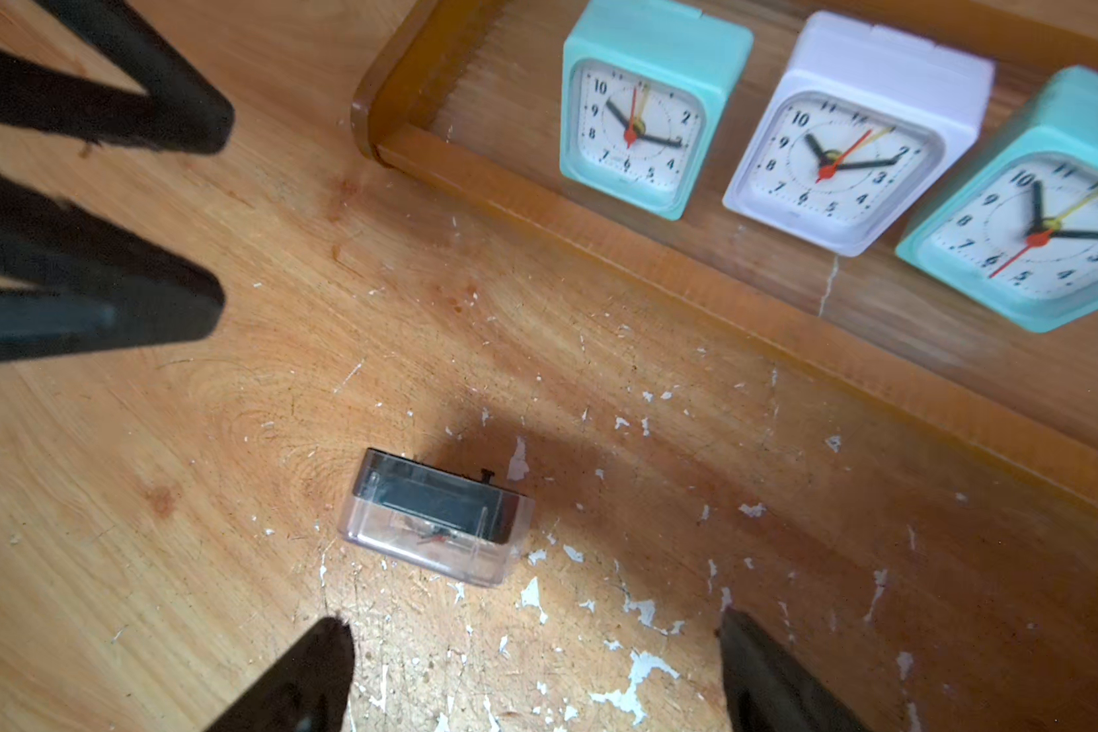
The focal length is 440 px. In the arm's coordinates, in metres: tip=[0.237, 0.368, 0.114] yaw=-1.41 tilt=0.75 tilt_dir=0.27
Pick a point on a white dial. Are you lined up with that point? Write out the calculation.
White dial: pixel (640, 120)
Spot straight below the gripper: (557, 582)
Offset right in the picture: about 0.034 m
Offset up in the picture: about 0.159 m
Picture right, in the arm's axes = (cos(yaw), sin(yaw)) = (cos(-1.41), sin(-1.41)) = (0.160, -0.987)
Picture up, in the arm's axes = (-sin(yaw), cos(yaw)) = (0.987, 0.160)
Move = offset right * picture right + offset up * picture up = 0.034 * (0.160, -0.987) + 0.159 * (0.987, 0.160) = (0.162, -0.008) m
Goal = tip + move = (0.237, 0.368) + (0.162, -0.008) = (0.399, 0.360) m
Length of the move = sqrt(0.162^2 + (-0.008)^2) = 0.162 m
Lined up (within 0.02 m)? 0.162 >= 0.02, so no
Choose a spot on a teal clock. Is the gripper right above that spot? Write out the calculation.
Teal clock: pixel (654, 59)
Spot straight below the gripper: (557, 582)
Offset right in the picture: about 0.037 m
Offset up in the picture: about 0.163 m
Picture right, in the arm's axes = (cos(yaw), sin(yaw)) = (cos(-1.41), sin(-1.41)) = (0.160, -0.987)
Picture up, in the arm's axes = (-sin(yaw), cos(yaw)) = (0.987, 0.160)
Move = offset right * picture right + offset up * picture up = 0.037 * (0.160, -0.987) + 0.163 * (0.987, 0.160) = (0.167, -0.010) m
Goal = tip + move = (0.237, 0.368) + (0.167, -0.010) = (0.404, 0.358) m
Length of the move = sqrt(0.167^2 + (-0.010)^2) = 0.167 m
Lined up (within 0.02 m)? 0.167 >= 0.02, so no
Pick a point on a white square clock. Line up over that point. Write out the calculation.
White square clock: pixel (878, 103)
Spot straight below the gripper: (557, 582)
Offset right in the picture: about 0.105 m
Offset up in the picture: about 0.143 m
Picture right, in the arm's axes = (cos(yaw), sin(yaw)) = (cos(-1.41), sin(-1.41)) = (0.160, -0.987)
Picture up, in the arm's axes = (-sin(yaw), cos(yaw)) = (0.987, 0.160)
Move = offset right * picture right + offset up * picture up = 0.105 * (0.160, -0.987) + 0.143 * (0.987, 0.160) = (0.158, -0.081) m
Goal = tip + move = (0.237, 0.368) + (0.158, -0.081) = (0.395, 0.287) m
Length of the move = sqrt(0.158^2 + (-0.081)^2) = 0.178 m
Already lined up (within 0.02 m)? 0.178 >= 0.02, so no
